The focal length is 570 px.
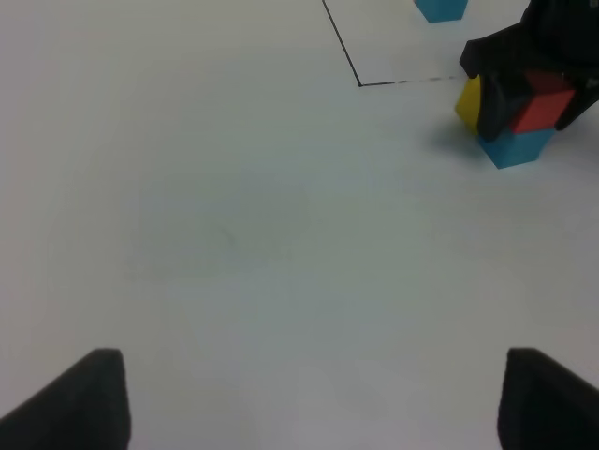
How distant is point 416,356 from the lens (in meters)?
0.378

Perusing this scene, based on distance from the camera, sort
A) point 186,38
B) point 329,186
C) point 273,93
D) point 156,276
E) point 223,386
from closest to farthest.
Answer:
point 223,386 < point 156,276 < point 329,186 < point 273,93 < point 186,38

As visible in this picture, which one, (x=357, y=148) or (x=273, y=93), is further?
(x=273, y=93)

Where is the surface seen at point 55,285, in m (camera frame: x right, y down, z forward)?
(-0.165, 0.043, 0.391)

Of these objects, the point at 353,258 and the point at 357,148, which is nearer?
the point at 353,258

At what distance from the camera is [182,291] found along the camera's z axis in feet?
1.296

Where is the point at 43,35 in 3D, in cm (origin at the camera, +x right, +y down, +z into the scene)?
(-24.2, -17.8, 54.7)

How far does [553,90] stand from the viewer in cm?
42.2

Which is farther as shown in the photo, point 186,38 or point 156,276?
point 186,38

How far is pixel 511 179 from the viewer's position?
1.569 feet

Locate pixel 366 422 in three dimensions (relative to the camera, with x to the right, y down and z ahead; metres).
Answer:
(0.042, 0.122, 0.350)

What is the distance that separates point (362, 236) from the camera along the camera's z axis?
43.3 centimetres

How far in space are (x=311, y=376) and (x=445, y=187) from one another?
199mm

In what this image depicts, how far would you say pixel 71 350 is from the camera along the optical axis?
1.195 feet

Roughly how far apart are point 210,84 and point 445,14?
0.271m

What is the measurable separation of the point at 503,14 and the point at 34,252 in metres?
0.524

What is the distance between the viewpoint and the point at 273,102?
513mm

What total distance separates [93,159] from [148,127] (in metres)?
0.054

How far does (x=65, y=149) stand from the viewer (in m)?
0.464

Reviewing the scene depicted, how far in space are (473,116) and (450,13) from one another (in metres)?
0.173

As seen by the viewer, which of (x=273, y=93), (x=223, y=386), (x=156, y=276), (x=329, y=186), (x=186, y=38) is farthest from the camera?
(x=186, y=38)

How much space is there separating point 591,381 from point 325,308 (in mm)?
180

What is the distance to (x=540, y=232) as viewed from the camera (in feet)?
1.467
